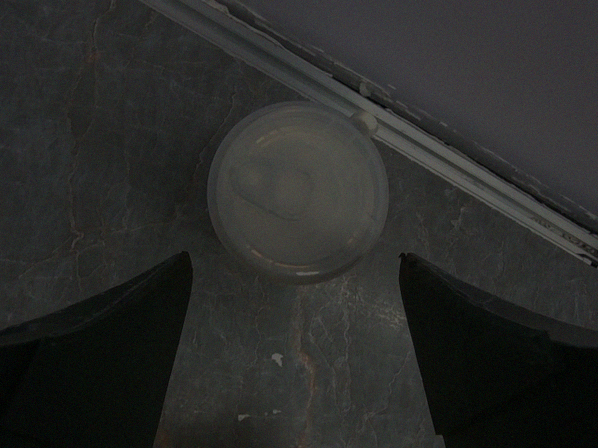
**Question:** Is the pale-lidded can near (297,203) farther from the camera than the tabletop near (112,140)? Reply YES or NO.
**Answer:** NO

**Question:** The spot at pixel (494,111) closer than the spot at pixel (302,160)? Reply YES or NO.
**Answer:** NO

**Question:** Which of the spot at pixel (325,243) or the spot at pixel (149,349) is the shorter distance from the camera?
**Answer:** the spot at pixel (149,349)

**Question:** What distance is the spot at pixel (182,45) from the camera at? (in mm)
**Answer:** 263 millimeters

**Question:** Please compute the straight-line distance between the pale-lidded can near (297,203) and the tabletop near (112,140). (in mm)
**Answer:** 185 millimeters

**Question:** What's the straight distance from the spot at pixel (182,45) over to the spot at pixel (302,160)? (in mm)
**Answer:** 192 millimeters

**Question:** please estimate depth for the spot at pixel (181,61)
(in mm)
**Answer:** 262 millimeters

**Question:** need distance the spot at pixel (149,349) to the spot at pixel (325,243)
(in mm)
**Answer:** 66 millimeters

